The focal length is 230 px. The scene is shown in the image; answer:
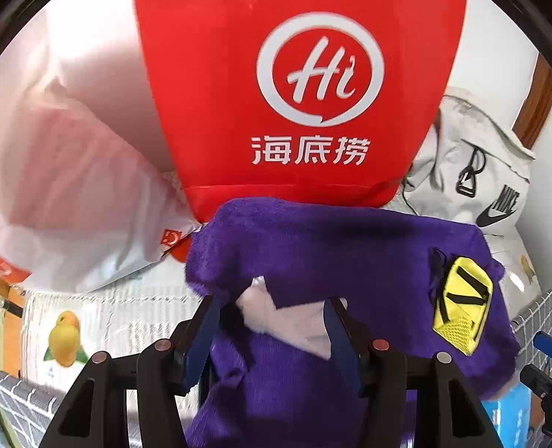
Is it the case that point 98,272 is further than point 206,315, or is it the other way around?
point 98,272

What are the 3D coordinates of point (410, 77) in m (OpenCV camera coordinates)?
(0.098, -0.110, 0.119)

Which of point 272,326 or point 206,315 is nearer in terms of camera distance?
point 206,315

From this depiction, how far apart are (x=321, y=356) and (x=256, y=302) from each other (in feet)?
0.227

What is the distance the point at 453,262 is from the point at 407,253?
0.067 metres

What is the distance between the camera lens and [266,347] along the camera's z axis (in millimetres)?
159

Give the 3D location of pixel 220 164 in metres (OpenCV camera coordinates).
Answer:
(-0.045, -0.049, 0.176)

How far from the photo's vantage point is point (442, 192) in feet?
0.715

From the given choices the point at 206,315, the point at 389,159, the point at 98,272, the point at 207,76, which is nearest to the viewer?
the point at 206,315

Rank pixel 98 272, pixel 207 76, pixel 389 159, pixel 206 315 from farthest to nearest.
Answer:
pixel 389 159 > pixel 98 272 > pixel 207 76 > pixel 206 315

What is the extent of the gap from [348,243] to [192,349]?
0.182 m

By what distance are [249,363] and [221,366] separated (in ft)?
0.086

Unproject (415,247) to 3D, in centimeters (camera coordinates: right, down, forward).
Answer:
(15.4, 2.3, 21.6)

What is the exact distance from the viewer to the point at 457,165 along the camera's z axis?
20.0 cm

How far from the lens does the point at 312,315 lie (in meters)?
0.168

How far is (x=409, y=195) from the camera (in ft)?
0.877

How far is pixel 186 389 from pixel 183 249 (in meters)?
0.170

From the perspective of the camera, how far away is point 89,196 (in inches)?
4.59

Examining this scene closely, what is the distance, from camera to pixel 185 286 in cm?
19.1

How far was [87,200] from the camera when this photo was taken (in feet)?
0.378

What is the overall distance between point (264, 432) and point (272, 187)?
0.672 ft

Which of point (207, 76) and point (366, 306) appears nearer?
point (207, 76)

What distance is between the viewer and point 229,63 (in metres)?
0.110
